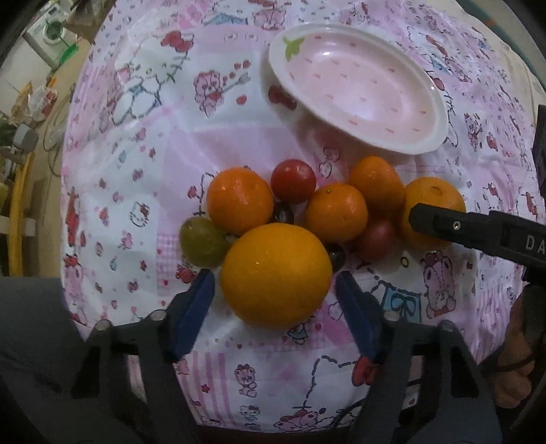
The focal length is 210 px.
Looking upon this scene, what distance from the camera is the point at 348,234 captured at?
0.129 metres

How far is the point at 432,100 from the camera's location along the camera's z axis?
0.162 m

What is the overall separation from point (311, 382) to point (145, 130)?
0.228 meters

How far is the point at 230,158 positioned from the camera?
0.494 ft

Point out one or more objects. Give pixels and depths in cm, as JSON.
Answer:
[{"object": "pink strawberry-patterned ceramic plate", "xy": [358, 92], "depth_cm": 17.7}, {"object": "large round orange", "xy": [276, 275], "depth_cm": 9.3}, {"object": "green grape", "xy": [203, 243], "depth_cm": 11.8}]

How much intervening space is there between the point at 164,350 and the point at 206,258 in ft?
0.231

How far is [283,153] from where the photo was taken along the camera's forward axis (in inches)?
6.12

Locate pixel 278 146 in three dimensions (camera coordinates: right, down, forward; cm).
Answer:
(0.3, -5.6, 15.5)

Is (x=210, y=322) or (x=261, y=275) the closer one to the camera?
(x=261, y=275)

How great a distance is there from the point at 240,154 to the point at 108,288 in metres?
0.147

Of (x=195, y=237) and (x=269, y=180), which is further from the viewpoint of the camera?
(x=269, y=180)

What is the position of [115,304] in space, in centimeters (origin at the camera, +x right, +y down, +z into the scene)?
(-12.1, 6.5, 11.6)

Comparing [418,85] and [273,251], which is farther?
[418,85]

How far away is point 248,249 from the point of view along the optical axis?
0.331ft

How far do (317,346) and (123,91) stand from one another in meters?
0.274

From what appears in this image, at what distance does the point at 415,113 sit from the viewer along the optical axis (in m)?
0.172

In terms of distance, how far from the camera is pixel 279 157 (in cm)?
15.5

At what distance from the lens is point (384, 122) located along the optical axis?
0.170m
